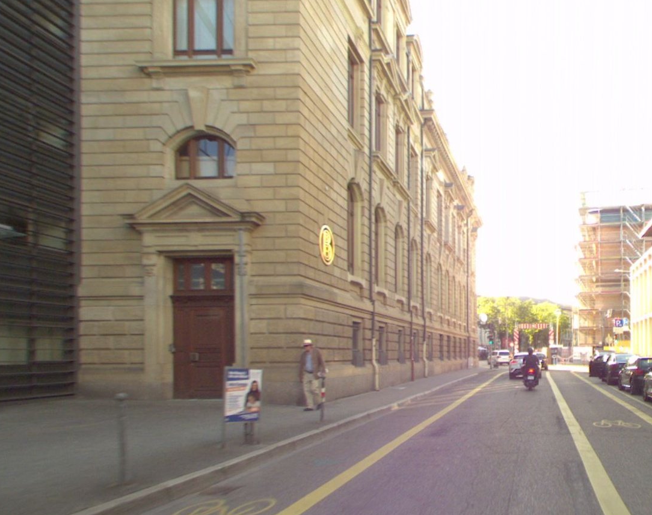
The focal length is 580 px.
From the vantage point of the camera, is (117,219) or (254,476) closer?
(254,476)

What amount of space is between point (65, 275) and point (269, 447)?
34.5 feet

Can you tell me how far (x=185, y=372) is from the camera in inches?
691

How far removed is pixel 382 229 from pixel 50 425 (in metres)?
17.1

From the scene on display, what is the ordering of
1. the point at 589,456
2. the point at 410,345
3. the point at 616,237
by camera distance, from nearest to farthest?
the point at 589,456 < the point at 410,345 < the point at 616,237

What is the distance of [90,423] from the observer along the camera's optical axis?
37.7ft

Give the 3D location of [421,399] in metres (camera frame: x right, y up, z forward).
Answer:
(3.19, -4.68, 19.15)

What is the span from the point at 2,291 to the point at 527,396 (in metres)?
14.4

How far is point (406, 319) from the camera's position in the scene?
28617 mm

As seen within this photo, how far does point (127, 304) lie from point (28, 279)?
2214 millimetres

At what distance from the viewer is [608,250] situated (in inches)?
2559

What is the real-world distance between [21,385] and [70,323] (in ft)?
6.84

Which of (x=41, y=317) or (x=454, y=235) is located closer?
(x=41, y=317)

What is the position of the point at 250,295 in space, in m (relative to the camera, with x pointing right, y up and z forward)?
(-1.89, -1.06, 16.81)

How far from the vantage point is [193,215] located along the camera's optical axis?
1690cm

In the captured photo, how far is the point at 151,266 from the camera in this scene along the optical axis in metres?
17.6

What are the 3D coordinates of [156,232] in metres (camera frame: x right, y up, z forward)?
(-4.32, 0.54, 17.65)

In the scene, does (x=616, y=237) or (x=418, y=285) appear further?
(x=616, y=237)

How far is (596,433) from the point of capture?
31.1ft

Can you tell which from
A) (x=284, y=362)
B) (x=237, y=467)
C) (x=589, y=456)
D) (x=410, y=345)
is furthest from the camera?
(x=410, y=345)

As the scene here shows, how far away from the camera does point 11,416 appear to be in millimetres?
12589

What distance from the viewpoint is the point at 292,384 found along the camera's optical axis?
16059mm

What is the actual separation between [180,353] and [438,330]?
75.9 ft
